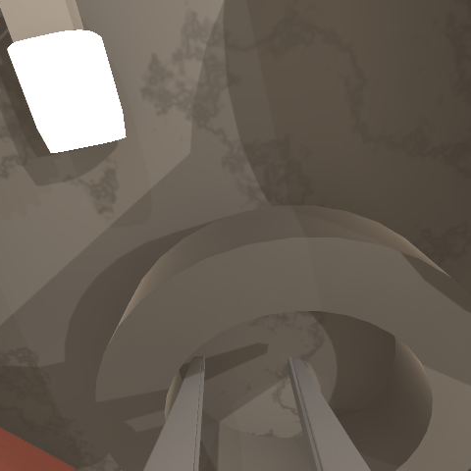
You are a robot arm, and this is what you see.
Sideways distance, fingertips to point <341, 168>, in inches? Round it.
From here, 1 in right.

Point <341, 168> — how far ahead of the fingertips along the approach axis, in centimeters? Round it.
Around 1 cm forward.

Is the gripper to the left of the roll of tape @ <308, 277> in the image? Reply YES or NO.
YES

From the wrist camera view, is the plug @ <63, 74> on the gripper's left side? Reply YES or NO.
YES

